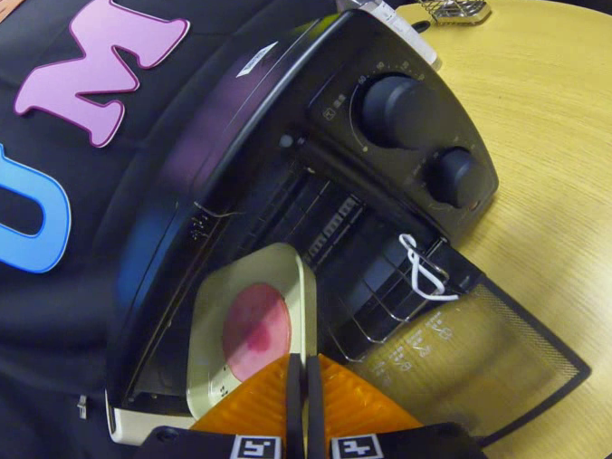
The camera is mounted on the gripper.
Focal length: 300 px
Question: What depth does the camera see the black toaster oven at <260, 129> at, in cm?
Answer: 10.1 cm

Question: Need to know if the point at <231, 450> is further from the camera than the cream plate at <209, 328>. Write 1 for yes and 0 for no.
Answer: 0

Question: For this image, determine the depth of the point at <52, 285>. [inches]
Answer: 21.0 in

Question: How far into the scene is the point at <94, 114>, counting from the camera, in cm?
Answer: 44.9 cm

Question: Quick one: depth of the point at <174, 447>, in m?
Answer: 0.055 m

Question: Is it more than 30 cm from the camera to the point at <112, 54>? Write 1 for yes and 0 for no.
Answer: 1

